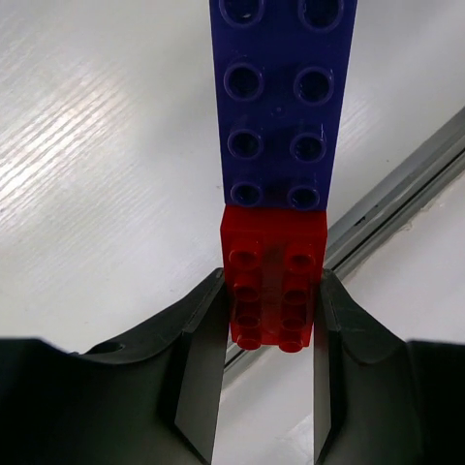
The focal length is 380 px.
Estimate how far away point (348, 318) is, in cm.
9.4
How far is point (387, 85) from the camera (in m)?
0.28
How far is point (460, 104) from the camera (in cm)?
30.8
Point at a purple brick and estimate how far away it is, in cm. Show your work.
Position in the image: (282, 50)
Opposite edges: (217, 105), (341, 105)
Apparent span = 341 − 217 = 124 px
True span ≈ 3.1 cm
Depth = focal length × true span ÷ apparent span = 380 × 3.1 ÷ 124 = 9.5 cm
